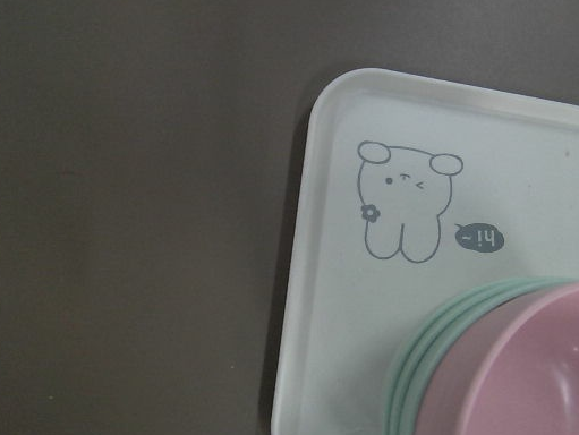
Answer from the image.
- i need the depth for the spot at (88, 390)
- 10.3 inches
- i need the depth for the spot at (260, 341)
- 10.7 inches
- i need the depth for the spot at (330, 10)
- 11.4 inches
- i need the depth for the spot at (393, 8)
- 11.6 inches
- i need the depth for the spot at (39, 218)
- 10.5 inches
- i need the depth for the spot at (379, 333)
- 10.9 inches
